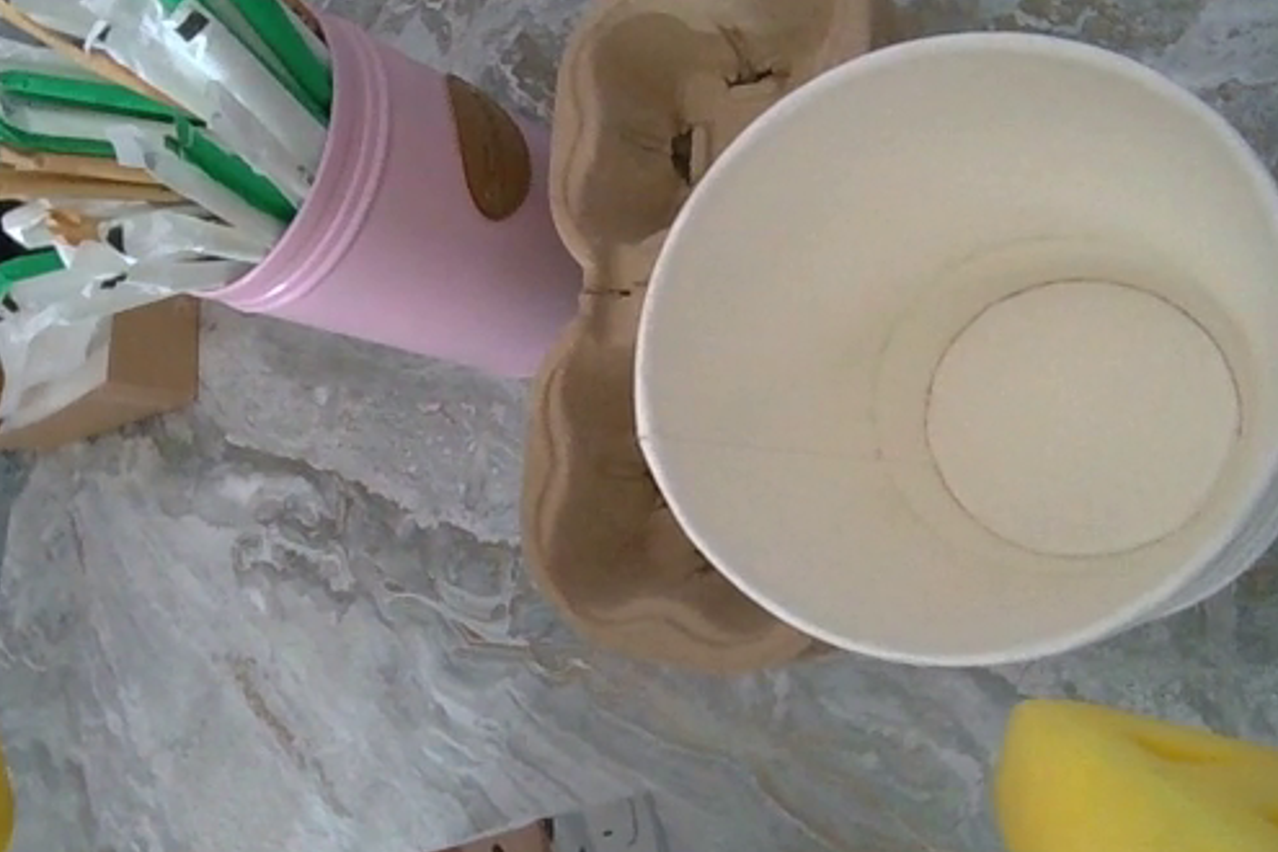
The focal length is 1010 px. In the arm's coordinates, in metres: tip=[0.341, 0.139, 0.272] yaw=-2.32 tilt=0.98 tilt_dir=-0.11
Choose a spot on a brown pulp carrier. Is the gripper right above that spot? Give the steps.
Brown pulp carrier: at (695, 91)
Where the gripper would land: (1114, 687)
Gap right in the image ≈ -0.083 m
Gap up in the image ≈ 0.198 m
Image right, in the arm's axes = (cos(yaw), sin(yaw)) = (cos(-2.32), sin(-2.32)) = (-0.681, -0.732)
Image up, in the arm's axes = (-sin(yaw), cos(yaw)) = (0.732, -0.681)
Move = gap right * image right + gap up * image up = -0.083 * (-0.681, -0.732) + 0.198 * (0.732, -0.681) = (0.201, -0.074) m
Target = tip + move = (0.341, 0.139) + (0.201, -0.074) = (0.542, 0.065) m
Length of the move = sqrt(0.201^2 + (-0.074)^2) = 0.214 m
Lined up (within 0.02 m)? 0.214 >= 0.02, so no
